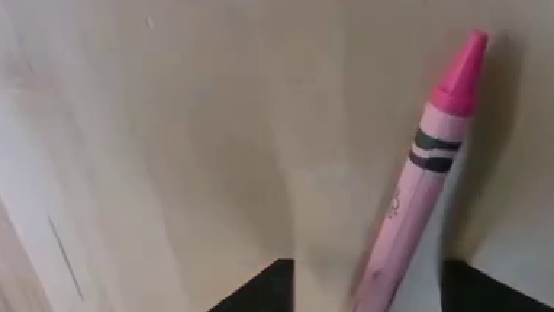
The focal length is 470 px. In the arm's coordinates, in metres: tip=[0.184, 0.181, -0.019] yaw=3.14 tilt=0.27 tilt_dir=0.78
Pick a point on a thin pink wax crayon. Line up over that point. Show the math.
Thin pink wax crayon: at (403, 212)
Going straight down, the gripper lands at: (374, 283)
Offset right in the picture ≈ 0.006 m
Offset up in the picture ≈ 0.026 m
Picture right, in the arm's axes = (cos(yaw), sin(yaw)) = (cos(3.14), sin(3.14)) = (-1.000, 0.002)
Picture up, in the arm's axes = (-sin(yaw), cos(yaw)) = (-0.002, -1.000)
Move = offset right × picture right + offset up × picture up = 0.006 × (-1.000, 0.002) + 0.026 × (-0.002, -1.000) = (-0.006, -0.026) m
New position = tip + move = (0.184, 0.181) + (-0.006, -0.026) = (0.178, 0.155) m
Length of the move = √((-0.006)² + (-0.026)²) = 0.027 m
Lined up before the move (within 0.02 m)? 0.027 ≥ 0.02, so no
